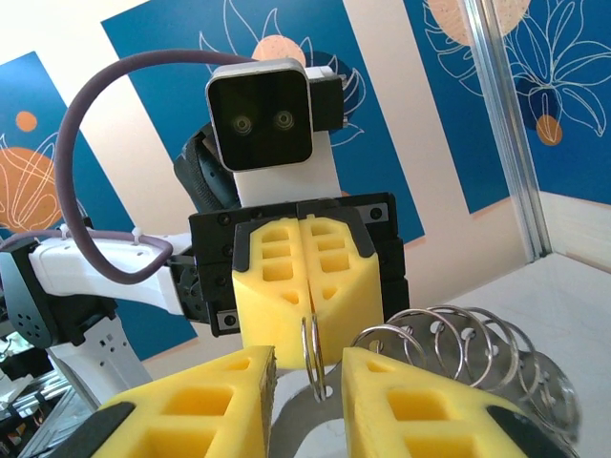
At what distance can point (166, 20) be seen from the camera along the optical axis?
0.654m

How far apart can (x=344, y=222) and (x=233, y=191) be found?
11.3 centimetres

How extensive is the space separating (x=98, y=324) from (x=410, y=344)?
408mm

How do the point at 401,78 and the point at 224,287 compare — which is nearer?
the point at 224,287

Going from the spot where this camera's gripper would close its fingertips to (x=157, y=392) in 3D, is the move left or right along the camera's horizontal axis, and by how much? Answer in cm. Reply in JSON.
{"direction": "left", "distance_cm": 2.8}

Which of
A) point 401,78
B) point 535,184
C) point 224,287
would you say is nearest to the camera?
point 224,287

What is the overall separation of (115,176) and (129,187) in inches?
1.23

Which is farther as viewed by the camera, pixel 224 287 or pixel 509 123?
pixel 509 123

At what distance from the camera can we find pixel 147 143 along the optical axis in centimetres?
69.8

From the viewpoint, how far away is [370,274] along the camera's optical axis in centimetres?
12.5

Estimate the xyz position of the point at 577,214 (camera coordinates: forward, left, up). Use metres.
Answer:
(0.707, -0.521, 0.028)

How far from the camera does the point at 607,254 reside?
0.676 meters

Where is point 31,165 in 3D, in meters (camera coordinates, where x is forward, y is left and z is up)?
(0.683, 0.499, 0.117)

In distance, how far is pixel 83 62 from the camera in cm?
65.3

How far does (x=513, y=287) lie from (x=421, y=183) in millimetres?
274

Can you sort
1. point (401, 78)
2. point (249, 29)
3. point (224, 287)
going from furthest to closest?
1. point (401, 78)
2. point (249, 29)
3. point (224, 287)

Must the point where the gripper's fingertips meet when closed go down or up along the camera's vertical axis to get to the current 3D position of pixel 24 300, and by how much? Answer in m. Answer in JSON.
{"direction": "down", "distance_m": 0.037}

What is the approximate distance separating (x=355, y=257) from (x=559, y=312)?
2.169 feet

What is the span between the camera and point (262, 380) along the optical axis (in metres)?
0.074

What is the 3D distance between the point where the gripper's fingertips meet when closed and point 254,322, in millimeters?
30

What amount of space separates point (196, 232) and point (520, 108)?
2.530 feet

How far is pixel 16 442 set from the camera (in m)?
1.135

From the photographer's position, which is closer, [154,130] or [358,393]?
[358,393]

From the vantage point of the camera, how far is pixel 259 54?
687 mm

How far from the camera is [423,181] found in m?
0.785

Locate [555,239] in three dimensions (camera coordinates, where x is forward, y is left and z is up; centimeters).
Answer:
(79.8, -54.0, -2.4)

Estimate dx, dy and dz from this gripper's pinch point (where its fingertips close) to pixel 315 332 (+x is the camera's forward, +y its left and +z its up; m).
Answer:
(0.007, -0.002, 0.006)
